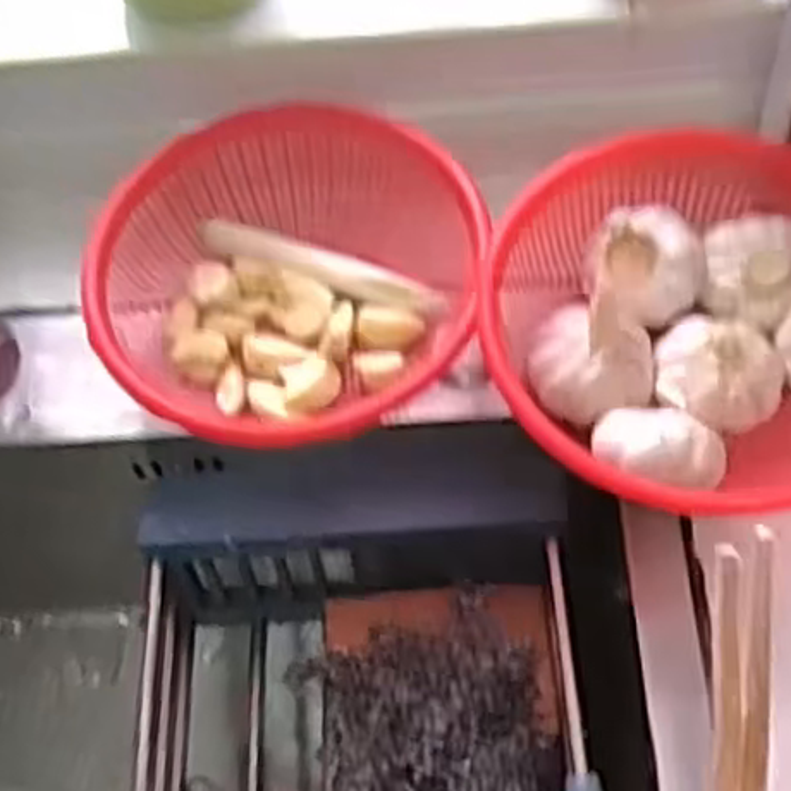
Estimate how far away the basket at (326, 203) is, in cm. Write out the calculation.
Opposite edges: (80, 274), (479, 274)
Actual size ~ 17.6 cm
Apparent size = 479 - 80 = 399 px
Focal length ~ 1230 px
Distance = focal length * actual size / apparent size = 1230 * 17.6 / 399 = 54.3 cm
